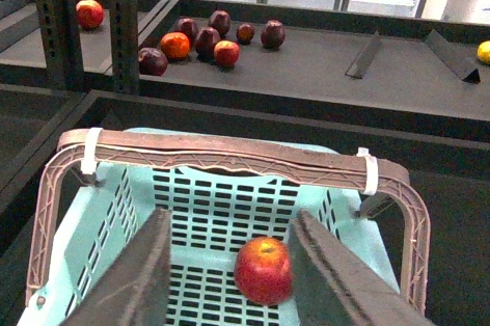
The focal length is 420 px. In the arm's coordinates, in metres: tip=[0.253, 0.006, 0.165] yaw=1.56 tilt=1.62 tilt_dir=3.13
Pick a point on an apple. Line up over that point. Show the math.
Apple: at (264, 270)
Where the gripper would land: below the image
Gap right in the image ≈ 0.094 m
Gap up in the image ≈ 0.297 m
Image right, in the arm's axes = (cos(yaw), sin(yaw)) = (cos(1.56), sin(1.56)) = (0.011, 1.000)
Image up, in the arm's axes = (-sin(yaw), cos(yaw)) = (-1.000, 0.011)
Move = gap right · image right + gap up · image up = 0.094 · (0.011, 1.000) + 0.297 · (-1.000, 0.011) = (-0.296, 0.097) m
Target = tip + move = (0.253, 0.006) + (-0.296, 0.097) = (-0.043, 0.103) m
Distance to move = √((-0.296)² + 0.097²) = 0.311 m
Lined up before the move (within 0.02 m)? 0.311 ≥ 0.02, so no
